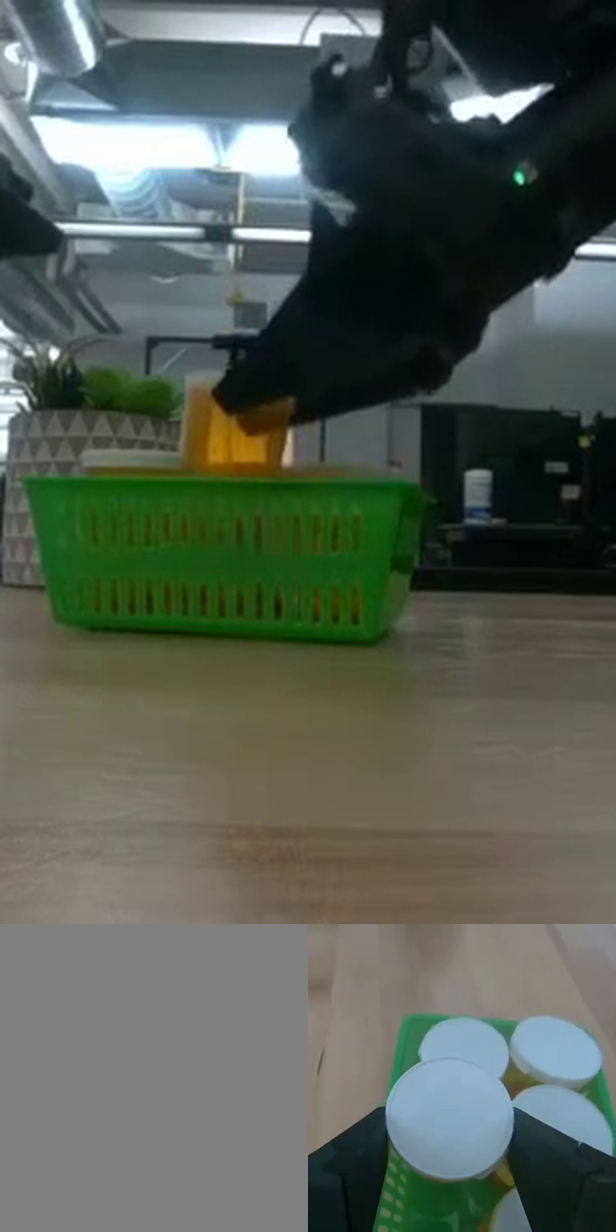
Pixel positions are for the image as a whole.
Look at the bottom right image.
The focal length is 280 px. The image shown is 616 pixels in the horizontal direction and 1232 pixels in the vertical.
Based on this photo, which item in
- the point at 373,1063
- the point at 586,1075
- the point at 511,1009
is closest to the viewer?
the point at 586,1075

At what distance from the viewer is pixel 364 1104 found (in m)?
0.196

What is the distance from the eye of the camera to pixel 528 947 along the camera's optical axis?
0.314 metres

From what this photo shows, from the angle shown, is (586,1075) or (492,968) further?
(492,968)

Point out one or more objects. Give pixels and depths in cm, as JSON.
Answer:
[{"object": "white cap", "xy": [401, 1127], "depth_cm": 9.5}]

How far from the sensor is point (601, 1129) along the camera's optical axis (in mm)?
133

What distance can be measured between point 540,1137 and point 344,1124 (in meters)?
0.149

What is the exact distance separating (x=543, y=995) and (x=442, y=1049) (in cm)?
16.8

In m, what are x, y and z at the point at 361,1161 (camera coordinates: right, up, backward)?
(-0.026, -0.021, -0.067)

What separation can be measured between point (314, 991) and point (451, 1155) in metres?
0.235

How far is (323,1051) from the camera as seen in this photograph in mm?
215

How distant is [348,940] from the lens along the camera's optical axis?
0.296 meters

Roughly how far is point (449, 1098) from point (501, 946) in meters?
0.261

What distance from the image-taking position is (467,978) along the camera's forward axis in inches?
10.96

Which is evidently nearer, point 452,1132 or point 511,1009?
point 452,1132

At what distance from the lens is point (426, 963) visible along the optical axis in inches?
11.26

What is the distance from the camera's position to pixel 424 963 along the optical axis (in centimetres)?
28.5

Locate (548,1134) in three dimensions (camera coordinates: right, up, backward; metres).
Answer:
(0.024, -0.016, -0.084)
